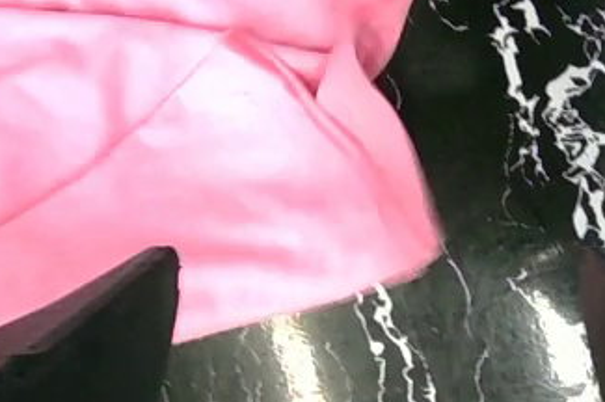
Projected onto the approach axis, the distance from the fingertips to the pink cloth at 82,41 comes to 22.1 cm.
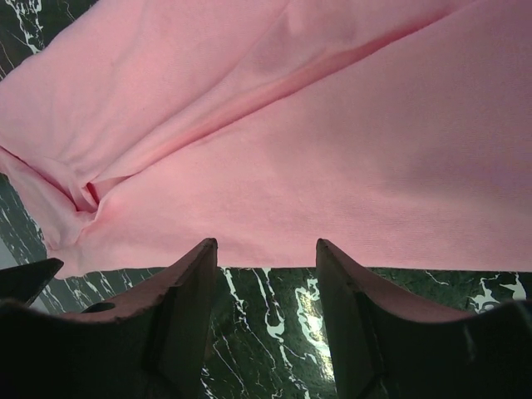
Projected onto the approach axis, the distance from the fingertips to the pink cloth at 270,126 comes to 7.5 cm.
